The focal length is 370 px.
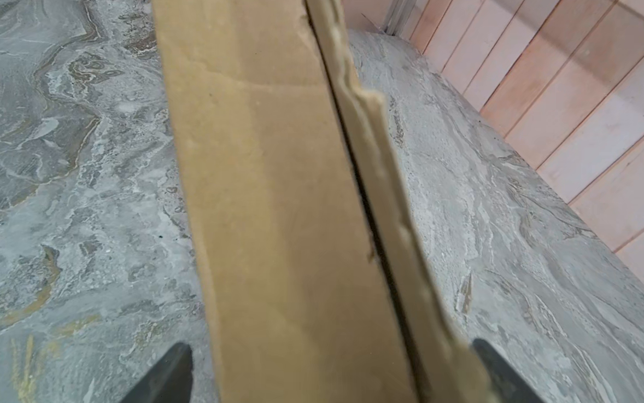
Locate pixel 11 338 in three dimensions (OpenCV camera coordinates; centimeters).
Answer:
(-17.4, 7.0, 22.2)

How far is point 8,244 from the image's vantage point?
0.25 metres

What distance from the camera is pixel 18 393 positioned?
0.686 ft

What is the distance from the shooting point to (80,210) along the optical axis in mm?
280

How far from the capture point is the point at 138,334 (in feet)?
0.80

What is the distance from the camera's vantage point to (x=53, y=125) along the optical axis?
1.043 ft

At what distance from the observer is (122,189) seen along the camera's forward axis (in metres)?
0.30

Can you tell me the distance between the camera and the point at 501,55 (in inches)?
23.54

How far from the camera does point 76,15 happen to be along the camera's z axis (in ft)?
1.39

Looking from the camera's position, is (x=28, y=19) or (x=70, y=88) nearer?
(x=70, y=88)

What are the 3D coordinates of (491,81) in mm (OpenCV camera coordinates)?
(296, -198, 617)

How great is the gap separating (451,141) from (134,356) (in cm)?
45.4

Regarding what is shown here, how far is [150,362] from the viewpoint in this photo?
23.7cm

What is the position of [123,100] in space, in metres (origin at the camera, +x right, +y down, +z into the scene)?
(-0.198, -0.096, 0.364)

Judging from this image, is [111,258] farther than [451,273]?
No

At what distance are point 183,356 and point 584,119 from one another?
0.59 m

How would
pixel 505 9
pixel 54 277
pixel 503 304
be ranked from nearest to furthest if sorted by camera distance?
pixel 54 277 → pixel 503 304 → pixel 505 9

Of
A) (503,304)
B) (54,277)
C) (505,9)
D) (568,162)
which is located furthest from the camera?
(505,9)

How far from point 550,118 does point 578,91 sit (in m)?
0.05

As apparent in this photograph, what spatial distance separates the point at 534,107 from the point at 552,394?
401mm

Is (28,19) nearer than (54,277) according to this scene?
No

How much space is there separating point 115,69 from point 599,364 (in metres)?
0.55

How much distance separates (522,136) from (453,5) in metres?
0.28
